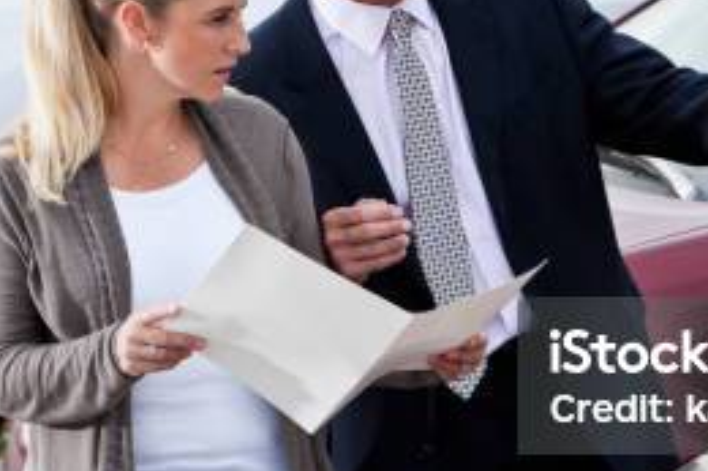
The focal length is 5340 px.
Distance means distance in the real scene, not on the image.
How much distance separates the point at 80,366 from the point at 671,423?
1.31m

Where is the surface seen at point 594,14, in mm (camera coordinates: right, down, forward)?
(317, -290, 7026)

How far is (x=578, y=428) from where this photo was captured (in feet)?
22.1

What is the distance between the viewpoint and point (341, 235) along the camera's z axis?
6.29 metres

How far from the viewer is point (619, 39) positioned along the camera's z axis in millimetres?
7020

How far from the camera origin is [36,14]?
20.2 feet

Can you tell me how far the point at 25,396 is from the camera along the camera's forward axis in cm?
604

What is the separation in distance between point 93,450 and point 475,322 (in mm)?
475

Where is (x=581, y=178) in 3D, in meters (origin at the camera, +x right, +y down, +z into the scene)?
(0.29, -0.07, 6.79)

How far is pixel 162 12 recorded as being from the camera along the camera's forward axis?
6.05 metres

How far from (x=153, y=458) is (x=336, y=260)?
381 millimetres

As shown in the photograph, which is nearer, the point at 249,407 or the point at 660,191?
the point at 249,407

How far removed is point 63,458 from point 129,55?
47cm

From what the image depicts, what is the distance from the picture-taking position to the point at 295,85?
6749 millimetres

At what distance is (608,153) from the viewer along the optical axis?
8.89 meters

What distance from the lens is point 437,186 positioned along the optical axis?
6700 mm

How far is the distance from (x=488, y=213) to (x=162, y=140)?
0.66 meters

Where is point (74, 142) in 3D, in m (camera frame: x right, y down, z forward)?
(-0.32, -0.11, 6.08)

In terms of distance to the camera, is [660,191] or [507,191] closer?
[507,191]

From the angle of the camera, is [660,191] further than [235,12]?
Yes

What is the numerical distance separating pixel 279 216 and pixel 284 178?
2.5 inches
